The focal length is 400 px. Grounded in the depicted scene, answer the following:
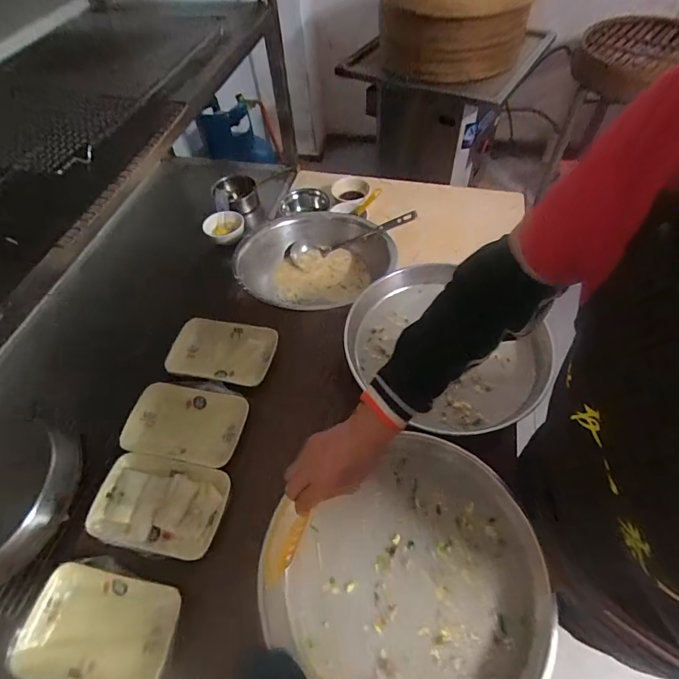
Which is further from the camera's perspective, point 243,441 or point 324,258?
point 324,258

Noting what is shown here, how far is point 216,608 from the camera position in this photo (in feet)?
1.702

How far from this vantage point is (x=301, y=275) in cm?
100.4

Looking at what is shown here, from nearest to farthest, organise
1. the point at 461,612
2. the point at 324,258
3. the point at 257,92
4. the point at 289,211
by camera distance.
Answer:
1. the point at 461,612
2. the point at 324,258
3. the point at 289,211
4. the point at 257,92

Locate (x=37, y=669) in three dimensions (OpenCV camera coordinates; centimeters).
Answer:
(-36.1, 39.4, 48.2)

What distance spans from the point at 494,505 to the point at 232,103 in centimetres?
145.9

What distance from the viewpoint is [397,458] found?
61.1 centimetres

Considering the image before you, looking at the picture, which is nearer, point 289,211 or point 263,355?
point 263,355

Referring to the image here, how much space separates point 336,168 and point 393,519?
225.8 cm

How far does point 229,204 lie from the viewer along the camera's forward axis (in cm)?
120.5

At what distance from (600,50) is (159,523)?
6.915 feet

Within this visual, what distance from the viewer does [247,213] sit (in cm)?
118.0

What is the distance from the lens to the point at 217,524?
57.0 centimetres

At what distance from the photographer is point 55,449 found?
2.472ft

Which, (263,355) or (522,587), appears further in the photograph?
(263,355)

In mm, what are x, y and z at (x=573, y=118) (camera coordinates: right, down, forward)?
(936, -884, 1614)

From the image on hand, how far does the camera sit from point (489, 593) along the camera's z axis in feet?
1.666

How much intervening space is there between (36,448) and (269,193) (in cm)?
86.3

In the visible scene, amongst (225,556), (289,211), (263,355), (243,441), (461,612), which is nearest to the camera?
(461,612)

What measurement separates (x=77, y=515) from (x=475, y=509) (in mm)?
743

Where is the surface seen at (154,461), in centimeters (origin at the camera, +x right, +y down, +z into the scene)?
(-28.5, 18.7, 62.1)

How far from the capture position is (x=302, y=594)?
1.703 ft

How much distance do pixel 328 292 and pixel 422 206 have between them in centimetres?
41.4
